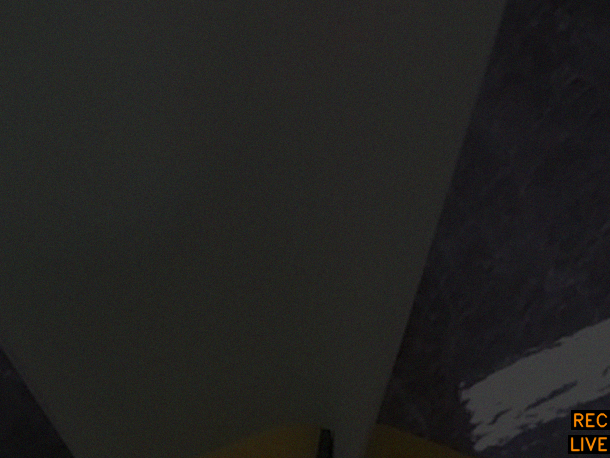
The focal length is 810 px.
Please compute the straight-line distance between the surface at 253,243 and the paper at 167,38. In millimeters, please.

About 24 millimeters

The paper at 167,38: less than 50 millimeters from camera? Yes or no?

No

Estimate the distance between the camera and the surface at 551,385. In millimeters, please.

About 98 millimeters

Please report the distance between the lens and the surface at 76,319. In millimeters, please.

About 91 millimeters

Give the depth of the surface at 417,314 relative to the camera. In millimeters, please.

About 96 millimeters

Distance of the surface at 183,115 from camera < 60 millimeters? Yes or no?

No

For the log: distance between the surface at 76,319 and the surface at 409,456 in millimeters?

About 39 millimeters

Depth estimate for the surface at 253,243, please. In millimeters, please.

About 91 millimeters

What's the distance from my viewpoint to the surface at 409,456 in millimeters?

About 82 millimeters

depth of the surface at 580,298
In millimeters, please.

About 97 millimeters

